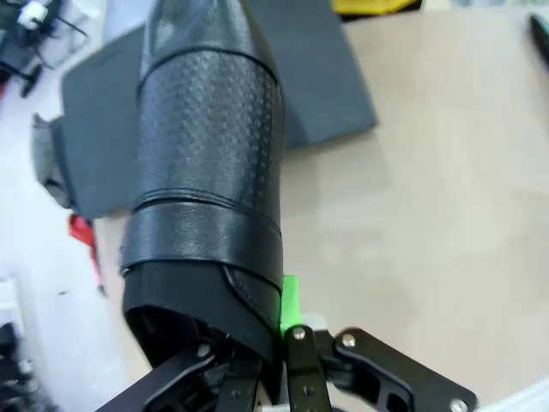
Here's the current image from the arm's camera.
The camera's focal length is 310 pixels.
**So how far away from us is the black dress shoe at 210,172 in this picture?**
10.9 cm

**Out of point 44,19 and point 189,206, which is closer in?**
point 189,206

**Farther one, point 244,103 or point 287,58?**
point 287,58

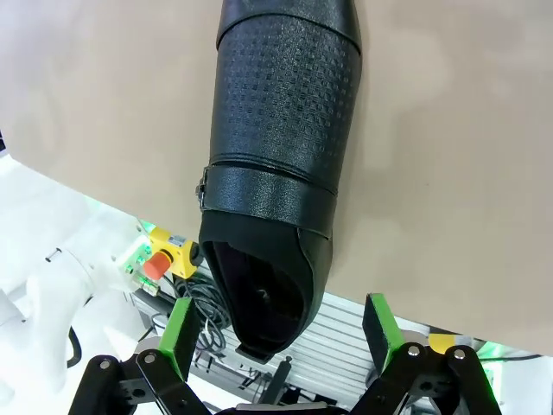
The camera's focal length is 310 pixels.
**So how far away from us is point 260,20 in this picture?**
13.3 cm

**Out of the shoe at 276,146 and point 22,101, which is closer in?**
the shoe at 276,146

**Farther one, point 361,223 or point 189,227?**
point 189,227

